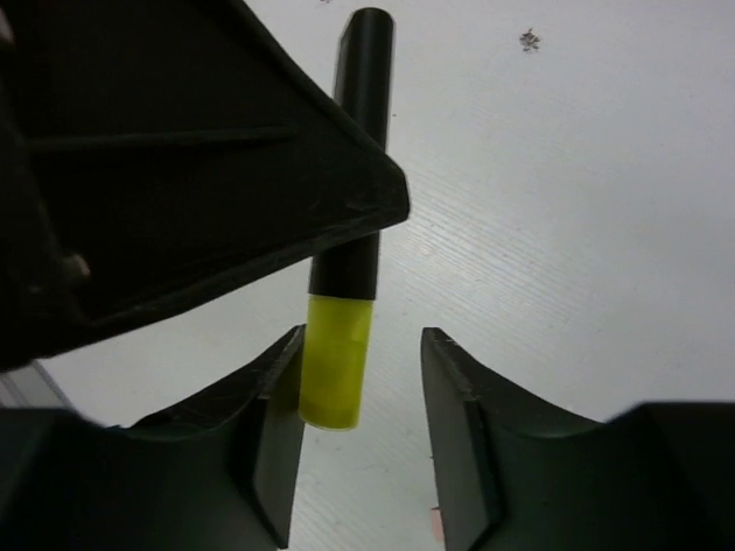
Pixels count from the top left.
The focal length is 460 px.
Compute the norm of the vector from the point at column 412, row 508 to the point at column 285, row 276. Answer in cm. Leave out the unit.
17.7
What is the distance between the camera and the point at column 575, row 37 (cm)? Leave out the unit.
34.2
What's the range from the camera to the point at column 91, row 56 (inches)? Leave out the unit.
2.6
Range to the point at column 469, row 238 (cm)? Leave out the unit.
31.2
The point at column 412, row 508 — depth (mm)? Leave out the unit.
265
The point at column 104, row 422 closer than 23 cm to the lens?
No.
